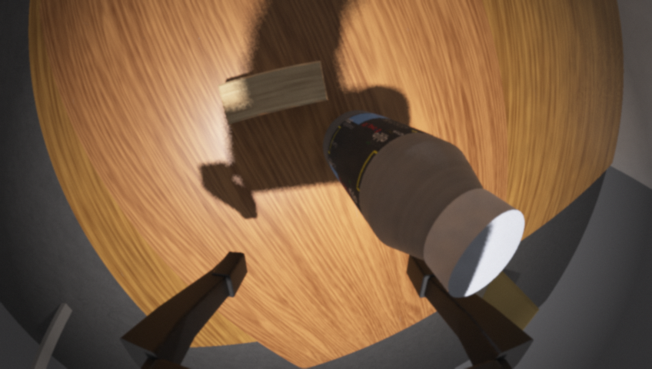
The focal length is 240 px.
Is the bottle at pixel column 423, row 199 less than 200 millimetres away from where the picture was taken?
Yes

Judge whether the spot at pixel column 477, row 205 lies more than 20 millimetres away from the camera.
Yes

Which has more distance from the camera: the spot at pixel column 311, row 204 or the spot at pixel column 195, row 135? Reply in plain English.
The spot at pixel column 311, row 204 is the more distant one.

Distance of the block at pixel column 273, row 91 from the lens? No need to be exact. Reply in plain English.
The block at pixel column 273, row 91 sits about 113 millimetres away.

